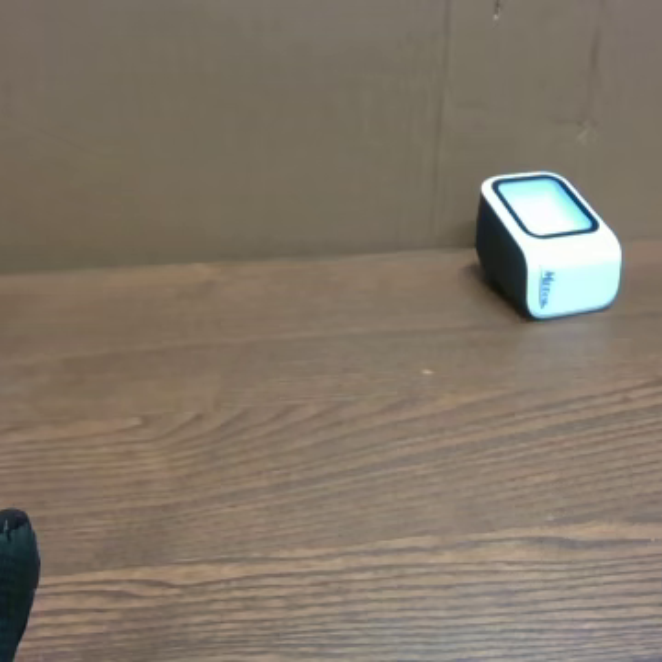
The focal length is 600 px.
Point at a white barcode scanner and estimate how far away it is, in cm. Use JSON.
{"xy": [548, 247], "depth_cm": 48.0}
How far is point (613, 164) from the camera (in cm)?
61.4
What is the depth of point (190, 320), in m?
0.510
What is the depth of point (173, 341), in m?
0.482
